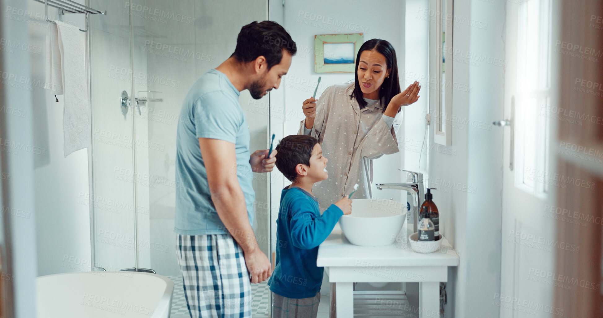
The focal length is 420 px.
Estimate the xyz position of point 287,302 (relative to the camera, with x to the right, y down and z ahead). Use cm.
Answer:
(-5, 46, 135)

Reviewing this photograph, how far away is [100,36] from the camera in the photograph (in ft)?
6.68

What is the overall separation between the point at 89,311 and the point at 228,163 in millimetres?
934

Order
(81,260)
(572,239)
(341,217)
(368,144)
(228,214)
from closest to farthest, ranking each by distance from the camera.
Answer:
(572,239)
(228,214)
(341,217)
(368,144)
(81,260)

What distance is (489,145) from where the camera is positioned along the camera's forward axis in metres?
1.19

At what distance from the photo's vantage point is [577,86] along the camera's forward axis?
34 cm

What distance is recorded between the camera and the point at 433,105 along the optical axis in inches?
62.9

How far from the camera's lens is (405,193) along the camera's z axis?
271 centimetres

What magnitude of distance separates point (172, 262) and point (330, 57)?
64.4 inches

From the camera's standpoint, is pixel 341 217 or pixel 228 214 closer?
pixel 228 214

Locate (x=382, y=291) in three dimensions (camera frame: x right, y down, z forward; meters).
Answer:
(0.36, 0.59, 1.85)

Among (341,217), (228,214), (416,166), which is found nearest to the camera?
(228,214)

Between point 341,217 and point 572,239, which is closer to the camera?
point 572,239

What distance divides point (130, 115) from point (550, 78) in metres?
1.83

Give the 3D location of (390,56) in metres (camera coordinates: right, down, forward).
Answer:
(0.35, -0.40, 1.65)

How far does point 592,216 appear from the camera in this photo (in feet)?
1.08

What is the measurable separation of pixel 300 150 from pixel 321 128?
46 cm

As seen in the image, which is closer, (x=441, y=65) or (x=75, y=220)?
(x=441, y=65)

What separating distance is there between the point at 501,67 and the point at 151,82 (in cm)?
158

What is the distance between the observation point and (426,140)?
2146 mm

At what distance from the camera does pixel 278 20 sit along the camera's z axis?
8.47ft

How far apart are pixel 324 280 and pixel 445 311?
1.23 metres

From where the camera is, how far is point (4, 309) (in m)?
0.35
